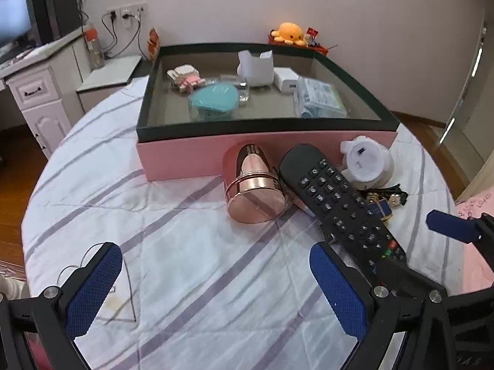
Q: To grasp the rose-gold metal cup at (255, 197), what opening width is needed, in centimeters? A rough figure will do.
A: 4 centimeters
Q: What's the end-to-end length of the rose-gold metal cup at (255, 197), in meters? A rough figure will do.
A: 0.06 meters
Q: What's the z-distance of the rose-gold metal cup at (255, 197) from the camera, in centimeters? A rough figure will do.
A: 16 centimeters
